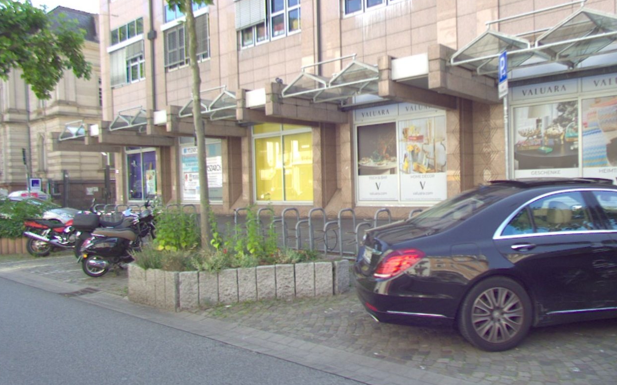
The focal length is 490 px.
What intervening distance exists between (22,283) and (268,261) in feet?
17.7

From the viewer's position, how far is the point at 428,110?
14.2m

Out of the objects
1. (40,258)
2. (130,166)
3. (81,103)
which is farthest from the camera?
(81,103)

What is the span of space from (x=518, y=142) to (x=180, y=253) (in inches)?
361

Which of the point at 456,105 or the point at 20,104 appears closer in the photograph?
the point at 456,105

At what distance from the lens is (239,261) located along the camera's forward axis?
6970 millimetres

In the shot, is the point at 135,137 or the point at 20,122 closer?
the point at 135,137

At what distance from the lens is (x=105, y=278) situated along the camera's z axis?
9.76 meters

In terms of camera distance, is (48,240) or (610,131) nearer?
(610,131)

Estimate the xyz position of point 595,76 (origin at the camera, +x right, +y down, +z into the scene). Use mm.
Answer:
(6804, -2683, 10999)

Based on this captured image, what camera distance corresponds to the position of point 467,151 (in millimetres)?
13646

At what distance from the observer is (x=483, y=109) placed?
1357 centimetres

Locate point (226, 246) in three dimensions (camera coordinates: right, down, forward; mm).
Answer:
(-1212, 791, 7599)

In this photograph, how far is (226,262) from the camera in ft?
22.9

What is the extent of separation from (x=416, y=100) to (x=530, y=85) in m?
3.01

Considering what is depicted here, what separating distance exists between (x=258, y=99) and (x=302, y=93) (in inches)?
65.2

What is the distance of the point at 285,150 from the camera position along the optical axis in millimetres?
19569

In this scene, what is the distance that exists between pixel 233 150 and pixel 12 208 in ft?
26.3

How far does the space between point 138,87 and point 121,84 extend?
1559 millimetres

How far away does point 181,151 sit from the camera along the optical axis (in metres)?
24.0

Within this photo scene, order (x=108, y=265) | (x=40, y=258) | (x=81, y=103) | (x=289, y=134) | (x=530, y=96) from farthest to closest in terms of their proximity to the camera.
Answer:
(x=81, y=103) → (x=289, y=134) → (x=40, y=258) → (x=530, y=96) → (x=108, y=265)

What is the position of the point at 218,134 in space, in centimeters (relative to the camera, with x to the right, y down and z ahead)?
(-336, -214, 1920)

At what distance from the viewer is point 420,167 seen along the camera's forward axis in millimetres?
14480
